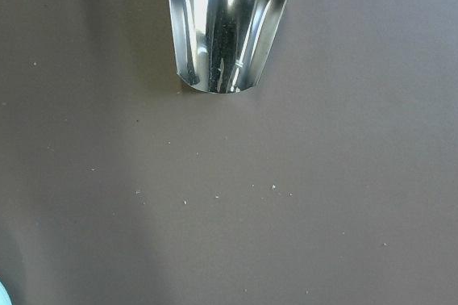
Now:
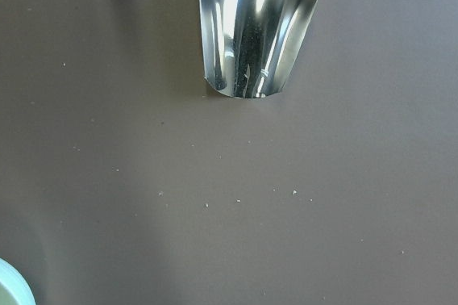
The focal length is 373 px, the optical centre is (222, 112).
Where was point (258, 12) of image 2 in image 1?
[230, 5]
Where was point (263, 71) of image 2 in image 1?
[237, 64]
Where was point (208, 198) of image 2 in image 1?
[186, 195]
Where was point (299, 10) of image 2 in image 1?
[271, 1]
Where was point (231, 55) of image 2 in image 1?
[204, 50]
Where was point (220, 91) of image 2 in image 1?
[194, 86]
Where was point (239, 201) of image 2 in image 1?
[217, 197]
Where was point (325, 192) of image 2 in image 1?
[305, 186]
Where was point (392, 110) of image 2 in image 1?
[370, 101]
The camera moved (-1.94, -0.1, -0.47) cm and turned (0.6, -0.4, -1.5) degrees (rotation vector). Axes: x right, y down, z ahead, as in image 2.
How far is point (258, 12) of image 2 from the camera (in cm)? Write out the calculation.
Match in image 1: (230, 5)
Lens distortion: small
With the camera's turn undone = (230, 5) rotated by (-0.6, 0.4, 1.5) degrees = (235, 9)
Parallax in x = 235 − 258 = -23 px
Pixels from centre = 235 − 222 = 13 px
Depth = (focal length × move right − pixels from centre × move ahead) / parallax = (373 × (-1.94) − 13 × (-0.47)) / (-23) = (-723.62 − (-6.11)) / (-23) = -717.51 / (-23) = 31.2 cm
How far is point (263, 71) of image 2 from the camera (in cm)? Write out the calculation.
Match in image 1: (237, 64)
Lens distortion: small
With the camera's turn undone = (237, 64) rotated by (-0.6, 0.4, 1.5) degrees = (241, 68)
Parallax in x = 241 − 263 = -22 px
Pixels from centre = 241 − 222 = 19 px
Depth = (focal length × move right − pixels from centre × move ahead) / parallax = (373 × (-1.94) − 19 × (-0.47)) / (-22) = (-723.62 − (-8.93)) / (-22) = -714.69 / (-22) = 32.5 cm
